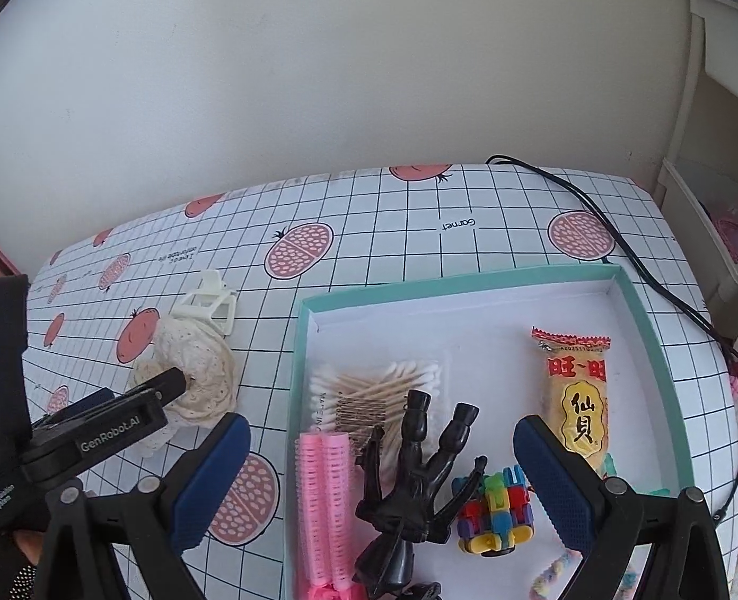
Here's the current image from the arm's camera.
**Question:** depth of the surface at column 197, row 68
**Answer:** 0.314 metres

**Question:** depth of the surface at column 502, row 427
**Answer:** 0.165 metres

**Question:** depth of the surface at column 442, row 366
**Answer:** 0.195 metres

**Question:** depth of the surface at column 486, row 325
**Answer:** 0.204 metres

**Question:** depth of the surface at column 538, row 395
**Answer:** 0.170 metres

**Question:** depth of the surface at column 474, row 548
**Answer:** 0.108 metres

